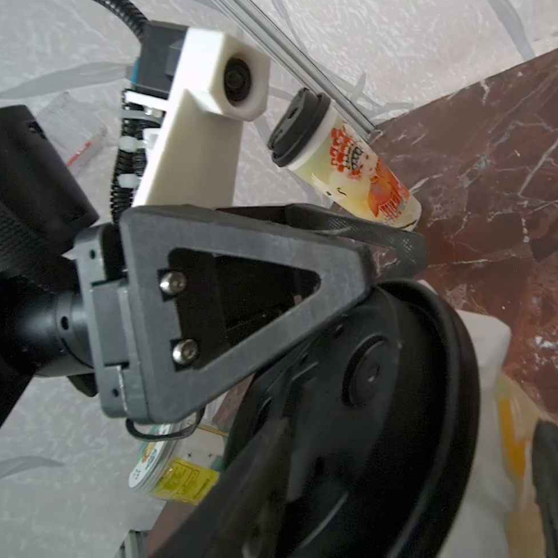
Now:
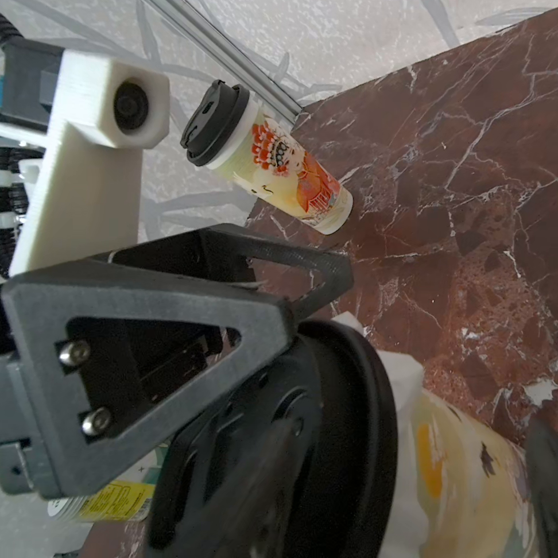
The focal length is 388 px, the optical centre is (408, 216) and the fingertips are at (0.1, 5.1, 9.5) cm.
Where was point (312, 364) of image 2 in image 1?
[390, 311]
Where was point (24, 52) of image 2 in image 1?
[157, 31]
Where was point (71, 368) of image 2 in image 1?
[169, 296]
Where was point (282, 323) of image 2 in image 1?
[360, 270]
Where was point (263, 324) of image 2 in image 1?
[342, 269]
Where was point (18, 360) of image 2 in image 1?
[127, 284]
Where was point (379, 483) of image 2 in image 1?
[457, 429]
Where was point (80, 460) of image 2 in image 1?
[168, 386]
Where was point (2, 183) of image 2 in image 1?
[129, 148]
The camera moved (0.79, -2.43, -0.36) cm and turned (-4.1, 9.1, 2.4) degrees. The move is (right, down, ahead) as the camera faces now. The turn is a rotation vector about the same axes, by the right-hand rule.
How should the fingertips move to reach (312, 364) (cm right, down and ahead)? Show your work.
In image 1: (390, 311)
Lens distortion: small
Corrected for the turn = (390, 311) rotated by (4.1, -9.1, -2.4) degrees = (331, 285)
Disparity in y = 285 - 364 = -79 px
Pixels from centre = 285 - 216 = 69 px
Depth = (focal length · move down - pixels from centre · move ahead) / disparity = (388 · (-2.43) - 69 · (-0.36)) / (-79) = (-942.84 - (-24.84)) / (-79) = -918 / (-79) = 11.6 cm
Right of the camera ≈ -2.9 cm
Down from the camera ≈ 4.1 cm
From the fingertips = (right, down, depth) - fingertips = (-2.9, 4.1, 11.6) - (0.1, 5.1, 9.5) = (-3.0, -1.0, 2.1) cm
Between the fingers? no
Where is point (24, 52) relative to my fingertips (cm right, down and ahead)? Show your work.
In image 1: (157, 31)
Lens distortion: small
Corrected for the turn = (157, 31) rotated by (4.1, -9.1, -2.4) degrees = (35, -18)
Disparity in y = -18 - 52 = -70 px
Pixels from centre = -18 - 216 = -234 px
Depth = (focal length · move down - pixels from centre · move ahead) / disparity = (388 · (-2.43) - (-234) · (-0.36)) / (-70) = (-942.84 - 84.24) / (-70) = -1027.08 / (-70) = 14.7 cm
Right of the camera ≈ -14.6 cm
Down from the camera ≈ -5.8 cm
From the fingertips = (right, down, depth) - fingertips = (-14.6, -5.8, 14.7) - (0.1, 5.1, 9.5) = (-14.7, -10.9, 5.2) cm
Between the fingers? no
